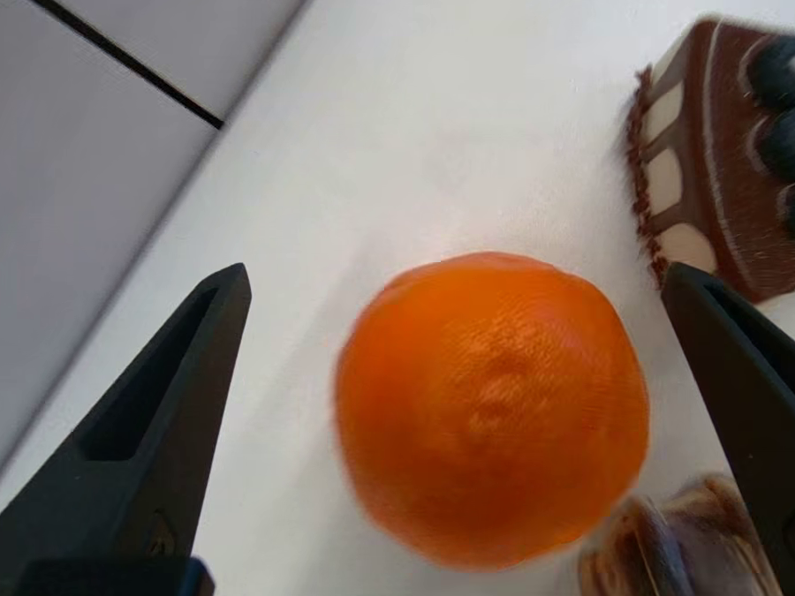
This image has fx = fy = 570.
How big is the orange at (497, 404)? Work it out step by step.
Actual size ~ 6.5 cm
Edges: (343, 456), (636, 359)
Size in pixels = sqrt((636 - 343)**2 + (456 - 359)**2) = 309 px
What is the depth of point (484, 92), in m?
0.188
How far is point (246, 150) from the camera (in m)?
0.201
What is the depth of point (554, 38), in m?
0.185
